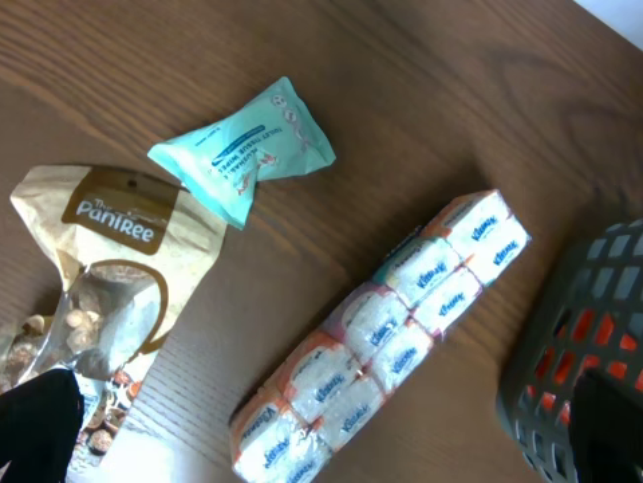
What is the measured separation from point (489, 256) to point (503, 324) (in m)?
0.114

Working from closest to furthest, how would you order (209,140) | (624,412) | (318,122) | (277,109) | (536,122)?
(624,412) → (209,140) → (277,109) → (318,122) → (536,122)

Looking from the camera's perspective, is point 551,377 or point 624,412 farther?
point 551,377

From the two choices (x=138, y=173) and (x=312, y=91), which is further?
(x=312, y=91)

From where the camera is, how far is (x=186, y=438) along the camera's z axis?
344 millimetres

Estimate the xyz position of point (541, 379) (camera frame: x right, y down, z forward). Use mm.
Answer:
(172, 108, 352)

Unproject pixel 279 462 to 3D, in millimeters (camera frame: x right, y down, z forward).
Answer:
(-28, 146, 286)

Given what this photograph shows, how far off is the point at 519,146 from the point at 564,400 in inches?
8.95

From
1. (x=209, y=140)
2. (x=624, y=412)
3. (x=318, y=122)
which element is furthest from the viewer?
(x=318, y=122)

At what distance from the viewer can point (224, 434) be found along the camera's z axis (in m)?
0.351

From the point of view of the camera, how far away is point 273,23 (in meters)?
0.374

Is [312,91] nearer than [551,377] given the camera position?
No

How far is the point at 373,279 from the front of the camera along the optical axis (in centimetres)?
33.6

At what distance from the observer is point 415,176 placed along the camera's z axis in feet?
1.305

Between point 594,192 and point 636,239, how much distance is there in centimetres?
10.3

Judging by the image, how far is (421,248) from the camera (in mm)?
325

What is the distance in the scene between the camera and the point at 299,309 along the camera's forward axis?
1.210ft

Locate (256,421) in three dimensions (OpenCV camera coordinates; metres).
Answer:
(-0.045, 0.125, 0.298)

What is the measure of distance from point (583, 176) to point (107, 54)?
44.7 cm

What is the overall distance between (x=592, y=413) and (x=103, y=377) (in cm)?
31.8

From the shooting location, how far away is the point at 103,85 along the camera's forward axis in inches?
13.36

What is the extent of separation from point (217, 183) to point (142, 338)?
0.133 m

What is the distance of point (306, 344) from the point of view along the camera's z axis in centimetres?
33.3
